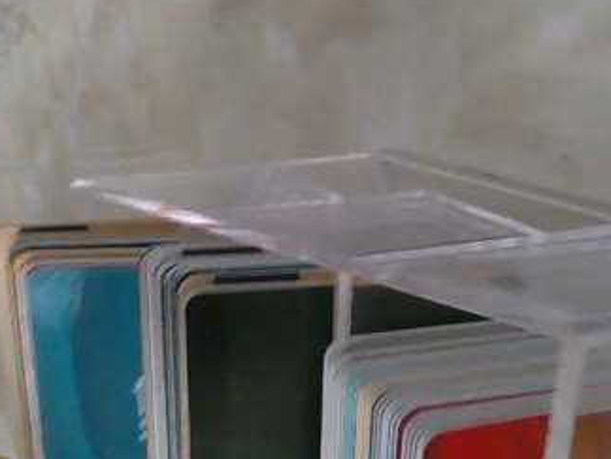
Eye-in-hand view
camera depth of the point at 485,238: 5 in
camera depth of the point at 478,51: 6 in
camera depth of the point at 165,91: 9 in
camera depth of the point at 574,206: 5 in
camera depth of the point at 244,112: 8 in
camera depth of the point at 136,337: 5 in
